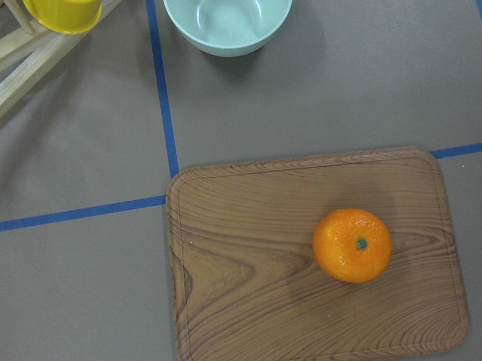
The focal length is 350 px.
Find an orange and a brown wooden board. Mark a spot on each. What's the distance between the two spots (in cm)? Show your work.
Orange: at (352, 242), depth ≈ 31.8 cm
Brown wooden board: at (254, 297), depth ≈ 34.9 cm
Difference in the image plane ≈ 10.6 cm
Depth difference = 34.9 - 31.8 = 3.1 cm
Total distance = sqrt(difference in the image plane^2 + depth difference^2) = sqrt(10.6^2 + 3.1^2) = 11.0 cm
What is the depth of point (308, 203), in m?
0.371
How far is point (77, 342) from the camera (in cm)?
35.0
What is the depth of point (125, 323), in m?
0.356
